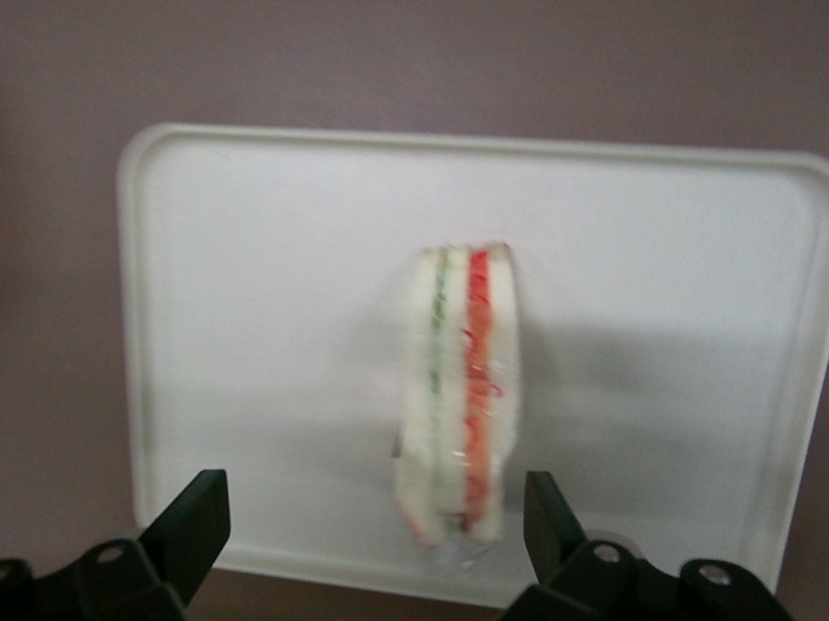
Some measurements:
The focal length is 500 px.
how far the sandwich from gripper fingers
Answer in cm. Tell me briefly. Answer: Close to 6.3 centimetres.
